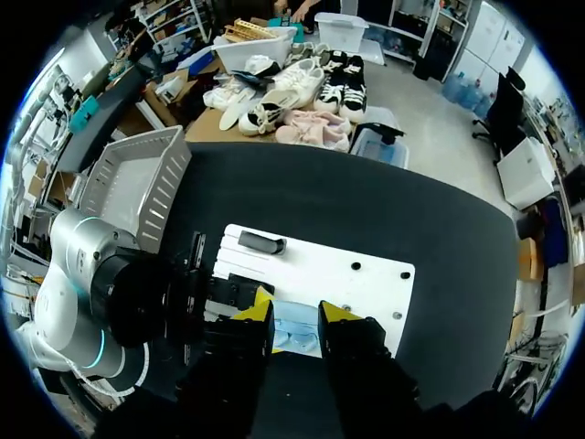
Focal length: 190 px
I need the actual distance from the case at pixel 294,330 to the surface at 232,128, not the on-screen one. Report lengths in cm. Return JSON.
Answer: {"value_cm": 75.1}
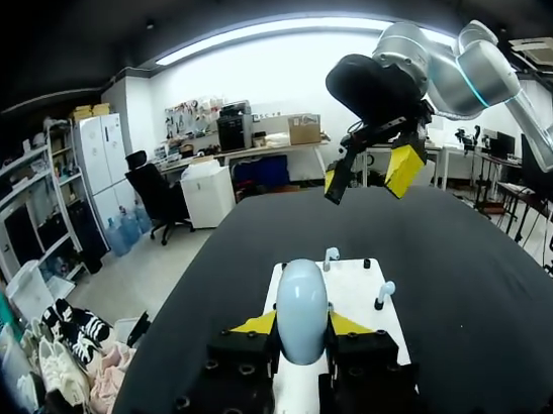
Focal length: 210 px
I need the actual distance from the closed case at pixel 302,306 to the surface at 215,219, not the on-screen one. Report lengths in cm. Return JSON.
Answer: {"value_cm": 233.0}
